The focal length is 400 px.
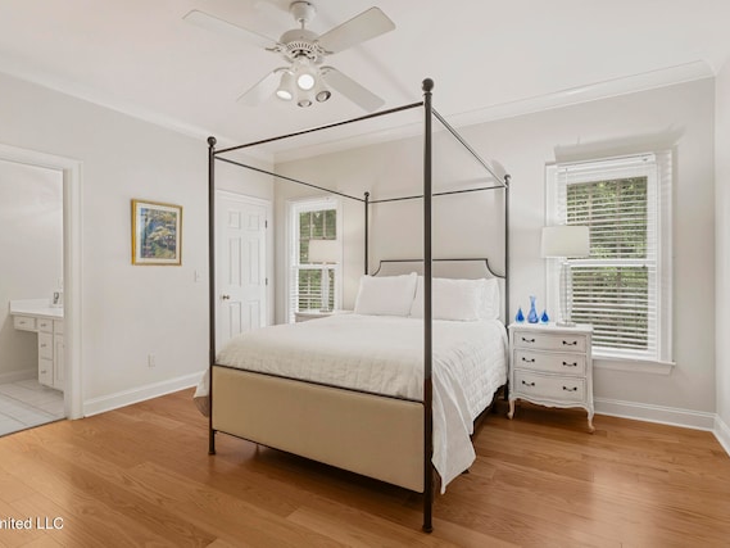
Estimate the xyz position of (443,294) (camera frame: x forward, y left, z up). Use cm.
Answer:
(361, -70, -18)

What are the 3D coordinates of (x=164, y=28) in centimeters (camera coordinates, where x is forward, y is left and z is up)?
(252, 126, 154)

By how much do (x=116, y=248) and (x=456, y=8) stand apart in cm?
335

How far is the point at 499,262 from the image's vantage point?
3888 millimetres

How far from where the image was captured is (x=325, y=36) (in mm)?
2109

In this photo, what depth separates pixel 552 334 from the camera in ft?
10.4

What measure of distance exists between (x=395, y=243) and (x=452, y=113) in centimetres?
143

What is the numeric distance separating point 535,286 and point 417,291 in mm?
1069

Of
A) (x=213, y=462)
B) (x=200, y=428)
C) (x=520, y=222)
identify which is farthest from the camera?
(x=520, y=222)

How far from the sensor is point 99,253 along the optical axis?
3.52 m

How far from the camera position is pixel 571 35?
2.62 metres

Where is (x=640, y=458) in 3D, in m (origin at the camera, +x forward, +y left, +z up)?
(2.64, -1.79, -1.20)

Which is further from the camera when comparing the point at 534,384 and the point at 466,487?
the point at 534,384

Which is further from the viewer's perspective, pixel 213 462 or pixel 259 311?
pixel 259 311

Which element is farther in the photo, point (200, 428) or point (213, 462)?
point (200, 428)

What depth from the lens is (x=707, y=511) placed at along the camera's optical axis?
207 cm

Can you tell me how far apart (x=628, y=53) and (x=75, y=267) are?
4533 mm

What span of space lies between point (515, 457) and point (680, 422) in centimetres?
156

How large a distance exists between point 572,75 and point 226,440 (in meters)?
3.81

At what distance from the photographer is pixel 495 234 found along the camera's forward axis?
3.91m

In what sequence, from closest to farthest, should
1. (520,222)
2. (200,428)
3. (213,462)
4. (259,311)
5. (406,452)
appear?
(406,452) → (213,462) → (200,428) → (520,222) → (259,311)

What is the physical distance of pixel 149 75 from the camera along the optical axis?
3.12 metres

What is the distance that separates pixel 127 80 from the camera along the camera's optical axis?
3.21m
